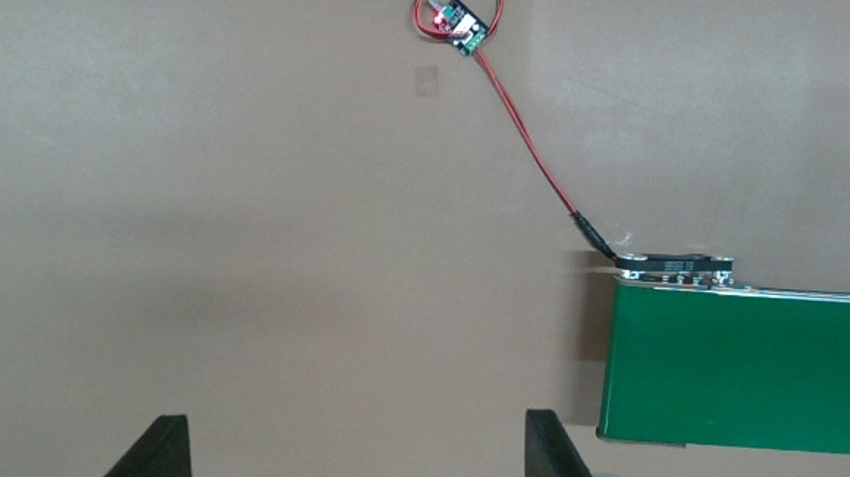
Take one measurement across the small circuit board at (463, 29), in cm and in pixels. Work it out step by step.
Physical size ~ 6.2 cm
Endpoints: (435, 0), (479, 45)
Size in the image = sqrt((479 - 435)**2 + (45 - 0)**2) = 63 px
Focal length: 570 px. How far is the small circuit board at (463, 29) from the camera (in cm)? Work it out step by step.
Distance = focal length * physical size / size in the image = 570 * 6.2 / 63 = 56.1 cm
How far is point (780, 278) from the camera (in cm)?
58.5
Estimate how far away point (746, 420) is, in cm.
52.8
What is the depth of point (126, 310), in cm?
59.9
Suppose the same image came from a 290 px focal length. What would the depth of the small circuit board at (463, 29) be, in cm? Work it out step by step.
Distance = focal length * physical size / size in the image = 290 * 6.2 / 63 = 28.5 cm
